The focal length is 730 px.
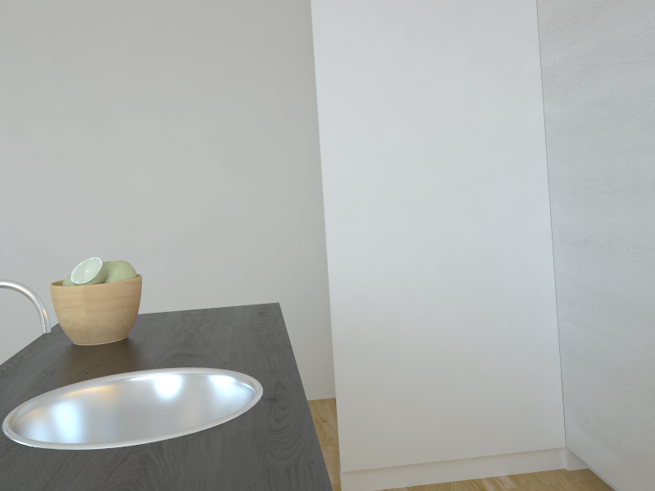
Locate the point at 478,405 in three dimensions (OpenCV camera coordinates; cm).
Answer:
(63, 66, 312)

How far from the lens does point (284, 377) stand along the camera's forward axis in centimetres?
130

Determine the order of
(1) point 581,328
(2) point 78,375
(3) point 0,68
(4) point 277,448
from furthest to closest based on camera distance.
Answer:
(3) point 0,68
(1) point 581,328
(2) point 78,375
(4) point 277,448

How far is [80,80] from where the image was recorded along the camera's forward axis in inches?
163

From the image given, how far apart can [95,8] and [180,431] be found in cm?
365

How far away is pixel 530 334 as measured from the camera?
312cm

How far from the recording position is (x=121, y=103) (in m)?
4.17

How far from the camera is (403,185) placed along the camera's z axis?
3012 millimetres

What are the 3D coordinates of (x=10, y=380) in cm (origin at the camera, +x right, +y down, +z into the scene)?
(-60, 25, 141)

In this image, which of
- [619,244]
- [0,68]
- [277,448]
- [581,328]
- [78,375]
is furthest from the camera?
[0,68]

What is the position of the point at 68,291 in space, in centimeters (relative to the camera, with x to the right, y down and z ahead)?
(-57, 10, 164)

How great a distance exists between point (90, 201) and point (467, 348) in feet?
7.66

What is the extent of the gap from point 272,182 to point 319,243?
1.49 ft

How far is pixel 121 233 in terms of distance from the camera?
4230 mm

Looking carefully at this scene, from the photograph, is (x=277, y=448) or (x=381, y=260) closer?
(x=277, y=448)

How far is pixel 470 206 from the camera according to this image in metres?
3.05

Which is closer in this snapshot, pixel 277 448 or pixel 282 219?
pixel 277 448

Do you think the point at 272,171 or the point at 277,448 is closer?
the point at 277,448

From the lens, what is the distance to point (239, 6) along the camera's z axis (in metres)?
4.20

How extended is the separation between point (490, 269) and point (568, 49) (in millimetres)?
948

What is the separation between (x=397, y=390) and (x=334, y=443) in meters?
0.76

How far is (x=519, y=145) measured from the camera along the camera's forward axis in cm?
305

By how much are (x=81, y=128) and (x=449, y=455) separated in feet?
8.75
